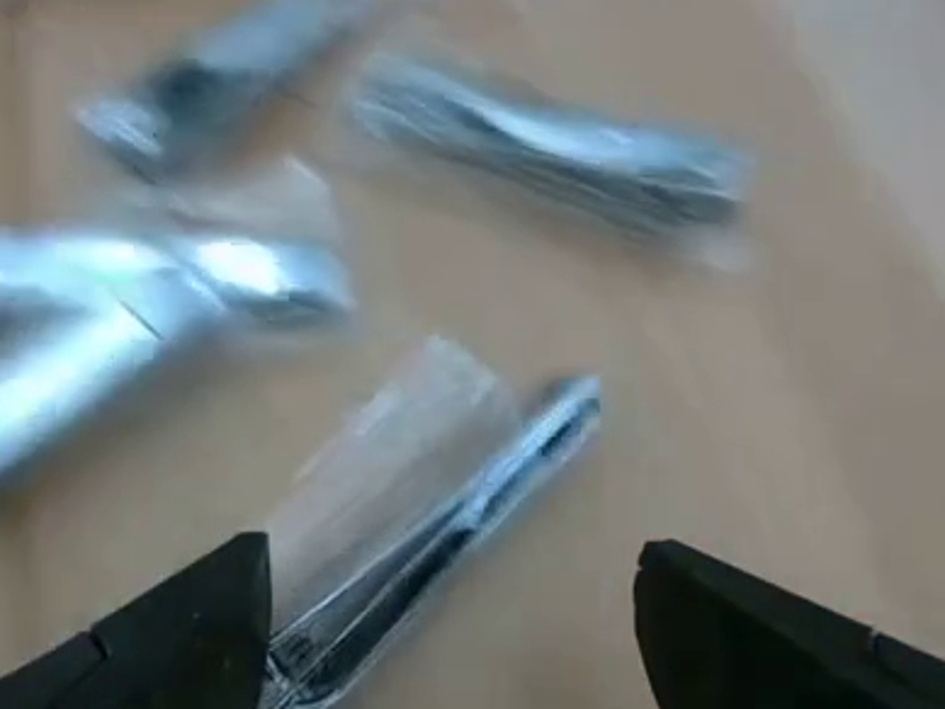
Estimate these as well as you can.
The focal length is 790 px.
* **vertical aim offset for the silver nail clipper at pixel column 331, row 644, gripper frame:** 1 centimetre down.
